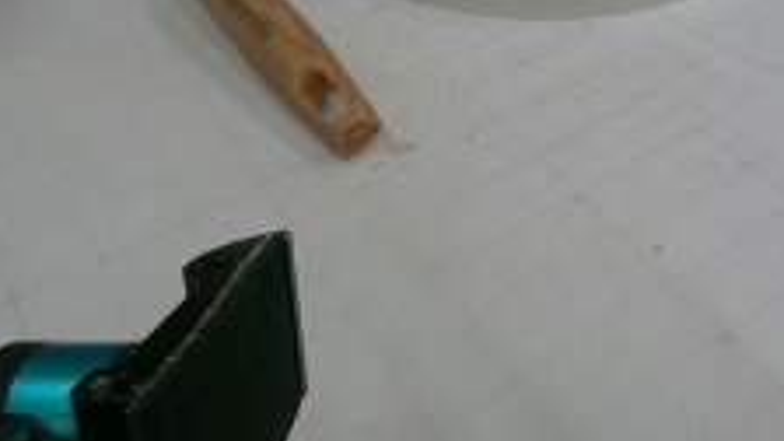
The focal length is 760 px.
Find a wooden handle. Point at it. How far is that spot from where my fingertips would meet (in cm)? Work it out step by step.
Where the fingertips would meet: at (563, 288), depth ≈ 11.2 cm
Wooden handle: at (271, 33), depth ≈ 24.0 cm
Forward = object depth - fingertip depth = 24.0 - 11.2 = 12.8 cm
Right of the fingertips ≈ -8.2 cm
Down from the fingertips ≈ -7.3 cm
Total distance = √(forward² + right² + down²) = √(12.8² + (-8.2)² + (-7.3)²) = 16.9 cm
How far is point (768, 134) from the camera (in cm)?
23.1
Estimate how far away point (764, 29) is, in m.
0.265
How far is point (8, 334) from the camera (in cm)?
19.1
